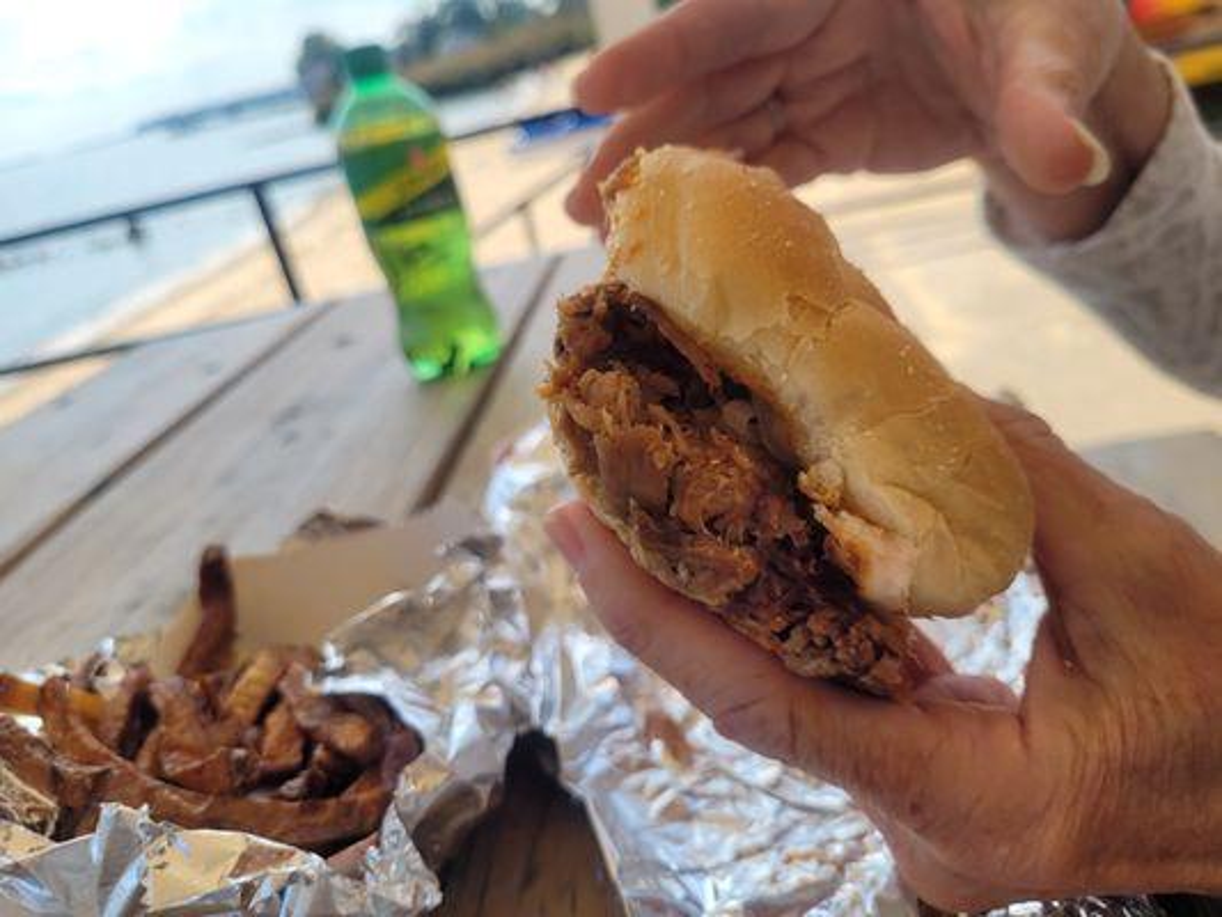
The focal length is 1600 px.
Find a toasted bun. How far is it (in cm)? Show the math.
Location: (828, 377)
Edge pixels: (645, 157), (1003, 588)
Size in the image = √((1003 − 645)² + (588 − 157)²) = 560 px
True size ≈ 11.8 cm
Depth = focal length × true size ÷ size in the image = 1600 × 11.8 ÷ 560 = 33.7 cm
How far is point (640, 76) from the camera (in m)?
0.472
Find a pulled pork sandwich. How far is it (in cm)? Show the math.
Location: (776, 427)
Edge pixels: (606, 184), (918, 675)
Size in the image = √((918 − 606)² + (675 − 184)²) = 582 px
True size ≈ 12.3 cm
Depth = focal length × true size ÷ size in the image = 1600 × 12.3 ÷ 582 = 33.8 cm
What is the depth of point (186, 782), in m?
0.355
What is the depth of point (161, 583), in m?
0.486
